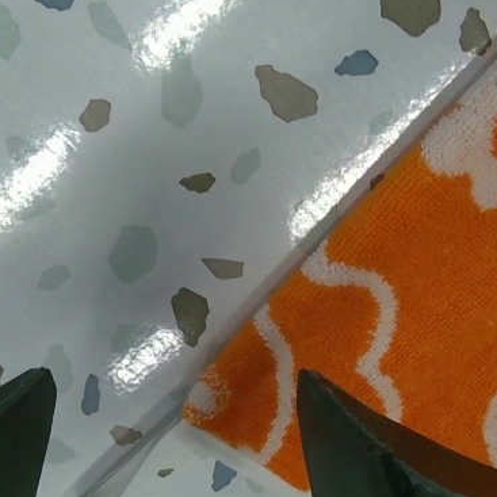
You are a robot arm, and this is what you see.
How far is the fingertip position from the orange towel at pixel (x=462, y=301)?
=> 9.5 centimeters
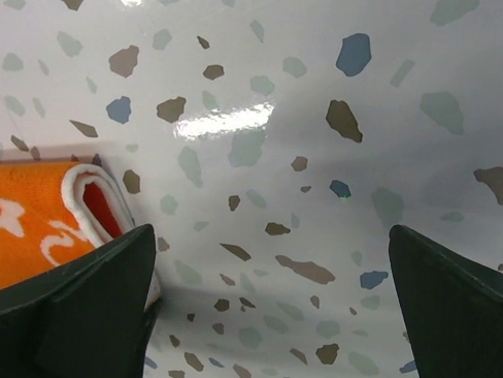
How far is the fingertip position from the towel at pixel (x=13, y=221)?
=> 19.2 centimeters
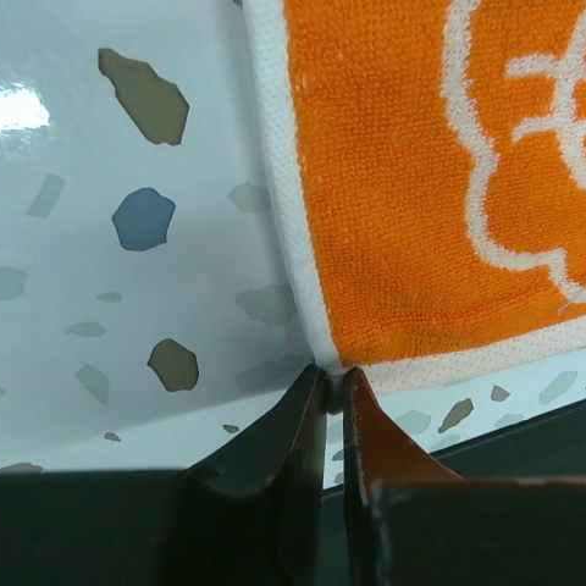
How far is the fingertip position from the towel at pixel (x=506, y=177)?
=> 7.6 centimeters
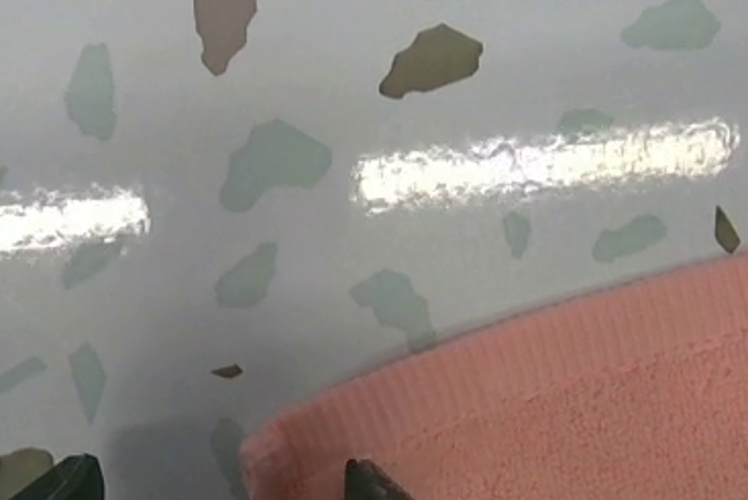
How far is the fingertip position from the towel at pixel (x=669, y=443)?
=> 8.9 centimeters
